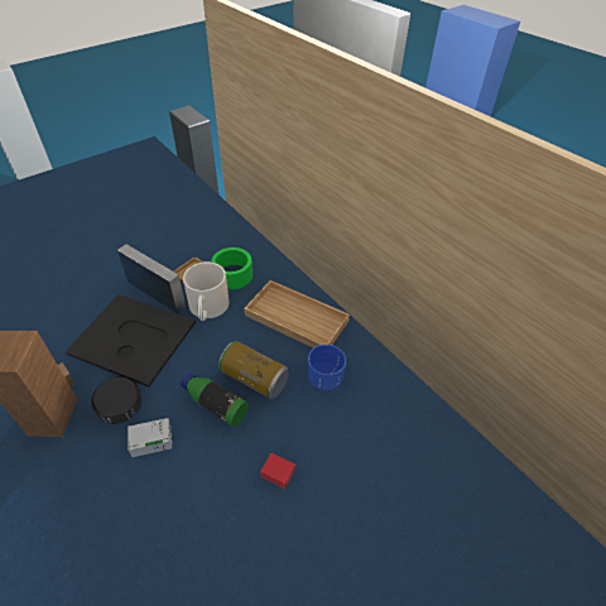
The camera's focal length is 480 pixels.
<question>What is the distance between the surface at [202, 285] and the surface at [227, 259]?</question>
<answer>101 millimetres.</answer>
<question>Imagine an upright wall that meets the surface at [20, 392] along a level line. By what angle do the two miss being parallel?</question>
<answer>0 degrees.</answer>
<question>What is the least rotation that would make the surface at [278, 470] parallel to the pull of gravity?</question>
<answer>89 degrees.</answer>
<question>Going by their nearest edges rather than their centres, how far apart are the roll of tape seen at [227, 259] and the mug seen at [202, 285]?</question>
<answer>11 millimetres.</answer>
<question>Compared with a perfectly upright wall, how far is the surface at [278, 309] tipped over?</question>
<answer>90 degrees.</answer>
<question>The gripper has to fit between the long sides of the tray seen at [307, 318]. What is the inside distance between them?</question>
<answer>96 millimetres.</answer>
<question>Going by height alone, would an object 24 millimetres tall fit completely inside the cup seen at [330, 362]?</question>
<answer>Yes.</answer>
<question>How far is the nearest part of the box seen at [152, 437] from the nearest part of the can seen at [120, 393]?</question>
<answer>28 millimetres.</answer>
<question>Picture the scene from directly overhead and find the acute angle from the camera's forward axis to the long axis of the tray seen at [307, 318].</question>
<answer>61 degrees.</answer>
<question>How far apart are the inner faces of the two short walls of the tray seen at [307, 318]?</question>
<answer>194 millimetres.</answer>
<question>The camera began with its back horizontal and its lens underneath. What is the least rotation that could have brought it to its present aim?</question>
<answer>43 degrees.</answer>
